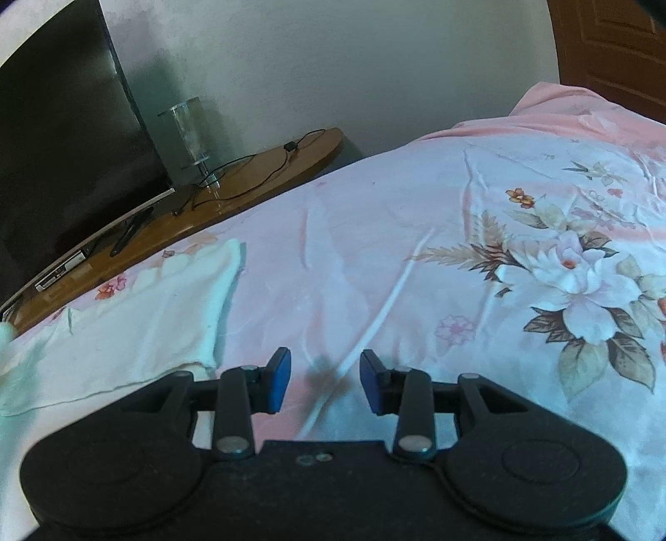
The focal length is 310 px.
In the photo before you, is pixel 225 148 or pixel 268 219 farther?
pixel 225 148

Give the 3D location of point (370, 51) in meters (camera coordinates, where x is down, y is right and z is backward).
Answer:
(-0.802, 0.153, -0.852)

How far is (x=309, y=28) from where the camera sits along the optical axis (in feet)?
2.523

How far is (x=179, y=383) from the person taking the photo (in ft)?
0.273

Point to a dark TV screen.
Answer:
(63, 157)

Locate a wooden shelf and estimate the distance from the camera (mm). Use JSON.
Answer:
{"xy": [267, 174], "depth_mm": 769}

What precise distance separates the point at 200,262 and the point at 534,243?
0.308 m

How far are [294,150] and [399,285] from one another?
78.3cm

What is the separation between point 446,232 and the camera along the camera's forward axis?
0.776ft

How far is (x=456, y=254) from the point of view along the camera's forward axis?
0.214 meters

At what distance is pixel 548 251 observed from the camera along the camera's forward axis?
187 millimetres

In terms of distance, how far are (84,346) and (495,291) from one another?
38.2 cm

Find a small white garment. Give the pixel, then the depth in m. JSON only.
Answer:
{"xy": [136, 315], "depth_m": 0.270}

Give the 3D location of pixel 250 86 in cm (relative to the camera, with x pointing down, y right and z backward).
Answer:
(-64.0, -24.5, -84.7)

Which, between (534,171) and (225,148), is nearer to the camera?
(534,171)

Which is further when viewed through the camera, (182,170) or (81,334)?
(182,170)

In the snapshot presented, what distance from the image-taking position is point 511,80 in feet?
3.218

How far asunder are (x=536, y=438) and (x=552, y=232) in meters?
0.214

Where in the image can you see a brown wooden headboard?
(612, 50)

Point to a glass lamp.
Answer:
(191,129)

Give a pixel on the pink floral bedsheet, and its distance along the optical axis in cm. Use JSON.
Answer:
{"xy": [374, 232], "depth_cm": 26.3}

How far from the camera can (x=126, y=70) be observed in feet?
2.229

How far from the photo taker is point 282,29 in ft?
2.468
